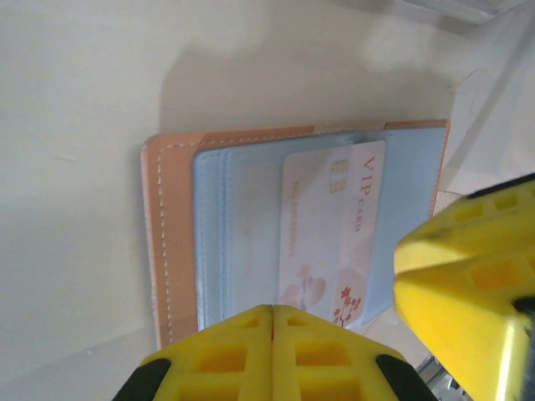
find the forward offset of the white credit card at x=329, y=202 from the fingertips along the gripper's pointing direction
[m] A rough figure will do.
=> Approximately 0.04 meters.
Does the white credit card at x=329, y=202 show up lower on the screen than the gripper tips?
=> No.
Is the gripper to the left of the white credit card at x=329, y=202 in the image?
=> yes
